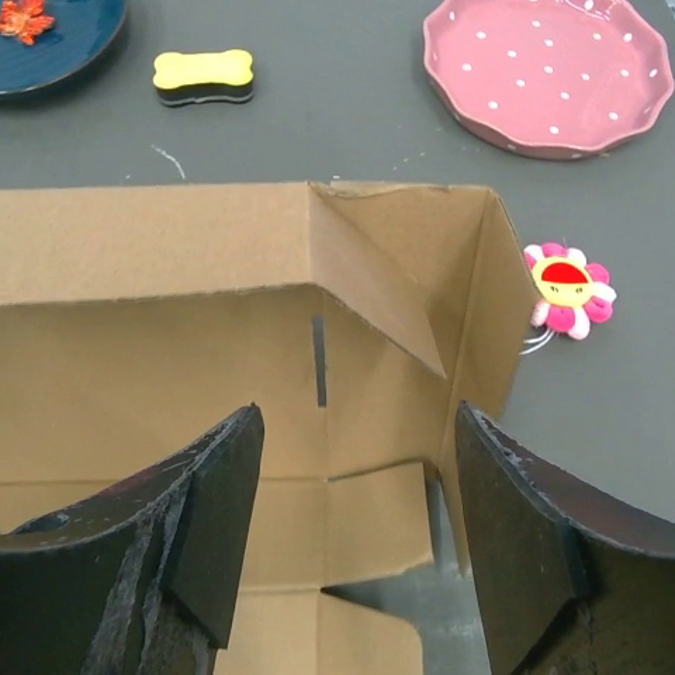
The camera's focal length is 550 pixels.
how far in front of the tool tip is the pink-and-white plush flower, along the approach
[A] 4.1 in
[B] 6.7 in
[B]
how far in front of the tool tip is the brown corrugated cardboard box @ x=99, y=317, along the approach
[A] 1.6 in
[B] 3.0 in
[B]
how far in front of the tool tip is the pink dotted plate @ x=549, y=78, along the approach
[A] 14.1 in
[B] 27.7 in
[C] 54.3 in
[A]
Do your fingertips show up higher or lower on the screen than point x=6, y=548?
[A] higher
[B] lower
[A]
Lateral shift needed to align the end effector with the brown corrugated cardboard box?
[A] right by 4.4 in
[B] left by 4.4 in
[B]
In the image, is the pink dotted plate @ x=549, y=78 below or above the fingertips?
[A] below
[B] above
[B]
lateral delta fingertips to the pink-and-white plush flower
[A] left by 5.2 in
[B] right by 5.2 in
[B]
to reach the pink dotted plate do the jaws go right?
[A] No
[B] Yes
[B]
